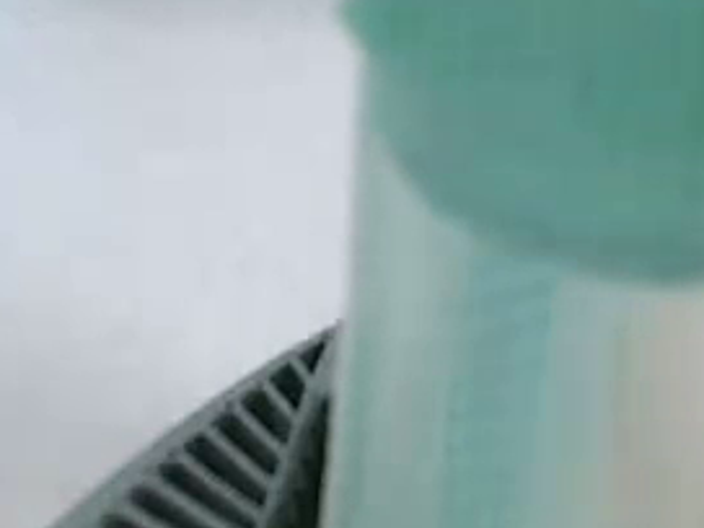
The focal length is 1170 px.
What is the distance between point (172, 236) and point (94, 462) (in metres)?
0.079

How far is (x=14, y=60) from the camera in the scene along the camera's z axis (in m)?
0.414

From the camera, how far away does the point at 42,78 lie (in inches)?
16.01

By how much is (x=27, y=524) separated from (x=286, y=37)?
0.203 m

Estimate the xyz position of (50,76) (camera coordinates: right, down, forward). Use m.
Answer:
(-0.104, -0.065, 0.408)

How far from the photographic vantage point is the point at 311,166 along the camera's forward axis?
37.0 cm

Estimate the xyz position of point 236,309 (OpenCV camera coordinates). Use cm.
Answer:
(-3.2, 1.2, 32.8)

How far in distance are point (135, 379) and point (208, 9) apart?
175mm

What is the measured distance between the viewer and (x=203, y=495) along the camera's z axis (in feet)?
0.337

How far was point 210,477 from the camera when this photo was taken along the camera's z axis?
105mm

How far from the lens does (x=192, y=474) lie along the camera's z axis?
10.5 cm

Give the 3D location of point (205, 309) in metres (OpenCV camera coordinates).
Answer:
(-0.040, 0.012, 0.328)

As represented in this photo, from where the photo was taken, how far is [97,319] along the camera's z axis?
328 millimetres

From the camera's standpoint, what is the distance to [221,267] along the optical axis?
339 millimetres

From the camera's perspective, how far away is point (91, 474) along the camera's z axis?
0.292m
